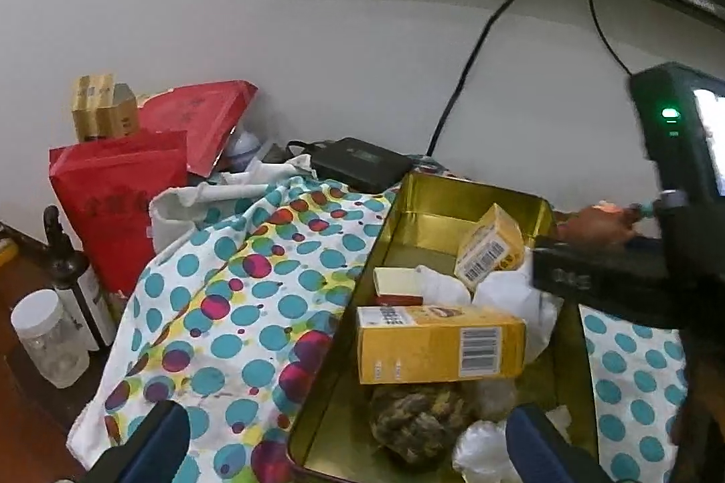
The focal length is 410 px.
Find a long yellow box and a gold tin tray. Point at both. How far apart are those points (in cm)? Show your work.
Long yellow box: at (414, 342), depth ~ 20.1 cm
Gold tin tray: at (422, 222), depth ~ 43.2 cm
Difference across the image ~ 10.5 cm
Depth difference = 43.2 - 20.1 = 23.1 cm
Total distance = sqrt(difference across the image**2 + depth difference**2) = sqrt(10.5**2 + 23.1**2) = 25.4 cm
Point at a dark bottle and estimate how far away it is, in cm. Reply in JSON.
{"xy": [76, 282], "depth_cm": 39.8}
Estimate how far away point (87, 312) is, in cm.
42.4
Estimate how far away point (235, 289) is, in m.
0.343
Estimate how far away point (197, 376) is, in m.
0.271
